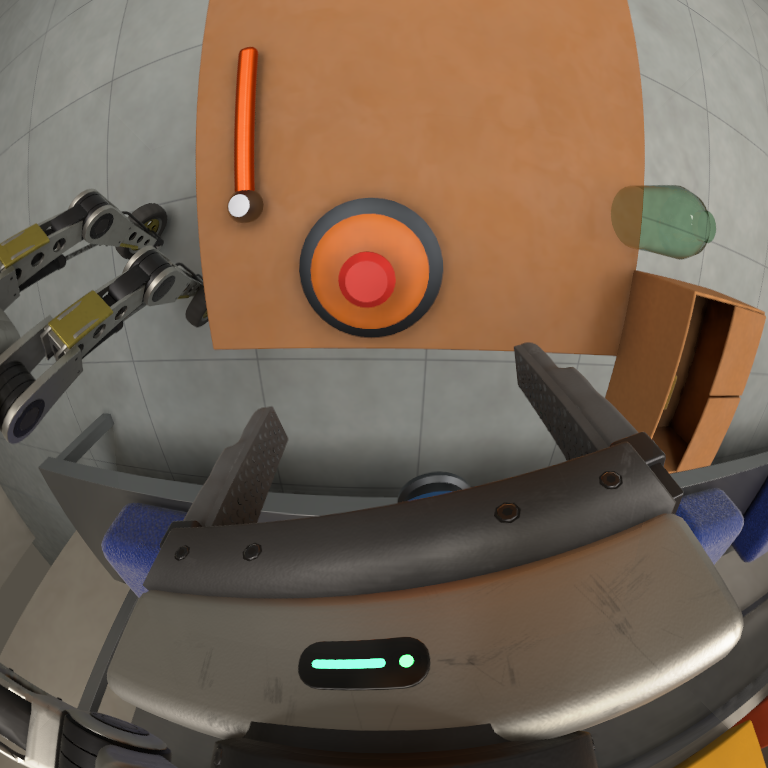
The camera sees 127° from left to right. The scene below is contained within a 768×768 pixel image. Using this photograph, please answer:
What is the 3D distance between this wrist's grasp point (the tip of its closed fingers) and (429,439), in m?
1.214

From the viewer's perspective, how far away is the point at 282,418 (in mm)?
1299

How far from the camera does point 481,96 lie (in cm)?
19.8

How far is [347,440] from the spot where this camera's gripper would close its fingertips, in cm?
121.7

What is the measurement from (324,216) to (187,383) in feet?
4.104

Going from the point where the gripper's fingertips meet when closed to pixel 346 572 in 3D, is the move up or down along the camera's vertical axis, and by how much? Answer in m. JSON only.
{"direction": "down", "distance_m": 0.027}

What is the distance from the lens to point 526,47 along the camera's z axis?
0.561 feet

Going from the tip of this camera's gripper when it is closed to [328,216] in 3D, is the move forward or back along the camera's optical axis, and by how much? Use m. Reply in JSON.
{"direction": "forward", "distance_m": 0.083}

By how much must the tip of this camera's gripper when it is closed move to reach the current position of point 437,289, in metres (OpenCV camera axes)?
(0.037, -0.079, 0.108)

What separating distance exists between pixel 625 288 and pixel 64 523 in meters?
3.518

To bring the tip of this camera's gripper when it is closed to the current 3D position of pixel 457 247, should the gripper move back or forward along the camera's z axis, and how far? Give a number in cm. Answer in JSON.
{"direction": "forward", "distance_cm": 10.4}

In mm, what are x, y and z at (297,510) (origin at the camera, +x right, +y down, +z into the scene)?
(-236, 346, 883)

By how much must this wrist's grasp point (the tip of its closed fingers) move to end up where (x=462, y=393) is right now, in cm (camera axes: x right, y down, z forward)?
(28.2, 3.0, 109.1)

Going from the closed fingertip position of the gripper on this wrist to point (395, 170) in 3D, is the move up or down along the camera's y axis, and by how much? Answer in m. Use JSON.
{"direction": "up", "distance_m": 0.168}

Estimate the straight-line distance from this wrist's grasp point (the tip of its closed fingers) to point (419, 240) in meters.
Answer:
0.133

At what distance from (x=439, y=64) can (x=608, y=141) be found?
158 mm

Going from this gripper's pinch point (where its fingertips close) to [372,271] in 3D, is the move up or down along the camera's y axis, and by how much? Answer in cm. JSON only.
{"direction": "up", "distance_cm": 7.3}

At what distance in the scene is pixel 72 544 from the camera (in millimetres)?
1686

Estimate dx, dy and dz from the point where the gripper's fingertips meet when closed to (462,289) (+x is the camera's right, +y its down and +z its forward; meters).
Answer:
(0.060, -0.083, 0.119)

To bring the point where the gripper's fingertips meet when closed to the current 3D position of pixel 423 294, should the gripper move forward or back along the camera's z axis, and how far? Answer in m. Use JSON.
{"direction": "forward", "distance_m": 0.094}
